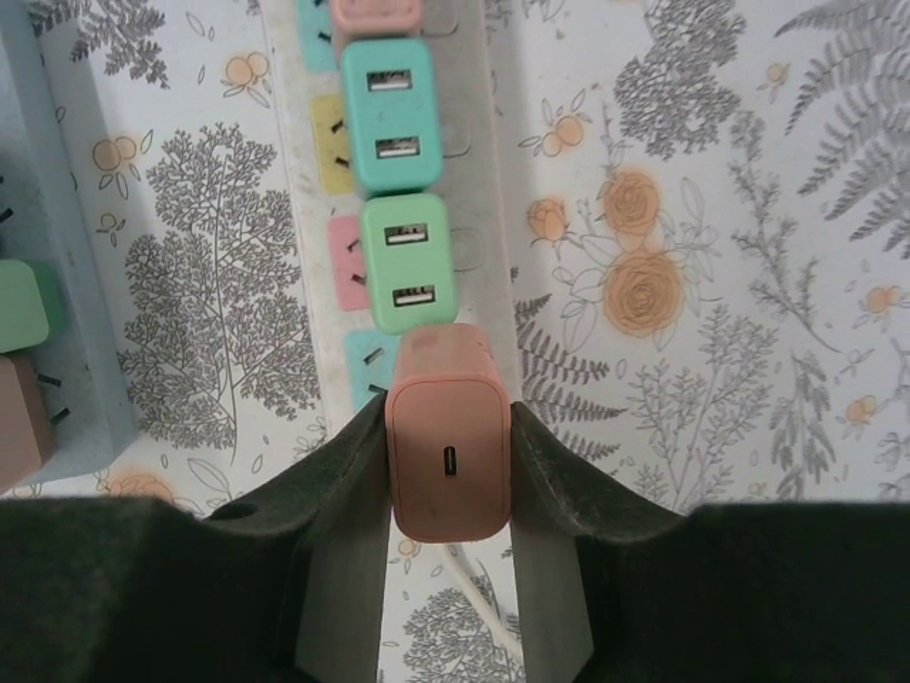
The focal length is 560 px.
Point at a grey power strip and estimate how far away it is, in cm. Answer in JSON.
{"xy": [43, 228], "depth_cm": 18.7}
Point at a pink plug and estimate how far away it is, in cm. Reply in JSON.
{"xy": [447, 404], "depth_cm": 12.2}
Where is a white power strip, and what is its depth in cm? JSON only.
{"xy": [452, 34], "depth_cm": 20.1}
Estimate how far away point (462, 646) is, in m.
0.27
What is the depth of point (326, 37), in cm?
19.1
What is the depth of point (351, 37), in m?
0.15
